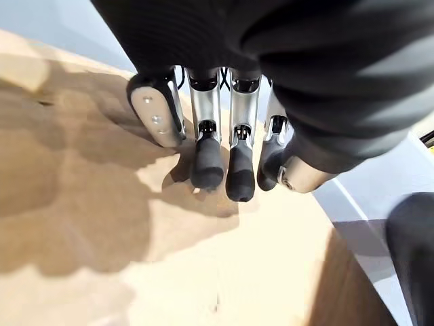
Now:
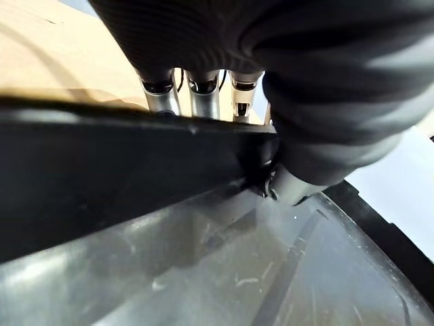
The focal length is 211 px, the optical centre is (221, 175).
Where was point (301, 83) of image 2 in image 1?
on the gripper
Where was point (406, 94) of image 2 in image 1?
on the gripper
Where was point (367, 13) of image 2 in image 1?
on the gripper
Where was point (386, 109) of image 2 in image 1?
on the gripper
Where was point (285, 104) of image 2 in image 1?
on the gripper
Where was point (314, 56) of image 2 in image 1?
on the gripper
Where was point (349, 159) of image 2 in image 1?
on the gripper
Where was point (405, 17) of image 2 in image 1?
on the gripper
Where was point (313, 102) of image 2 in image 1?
on the gripper
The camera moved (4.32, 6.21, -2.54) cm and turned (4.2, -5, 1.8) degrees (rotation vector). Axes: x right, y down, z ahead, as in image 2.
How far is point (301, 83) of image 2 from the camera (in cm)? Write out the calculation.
Same point in image 1: it moves with the camera, so can't triangulate
Depth ≈ 6.0 cm
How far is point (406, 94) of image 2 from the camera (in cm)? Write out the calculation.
Same point in image 1: it moves with the camera, so can't triangulate
Depth ≈ 4.8 cm
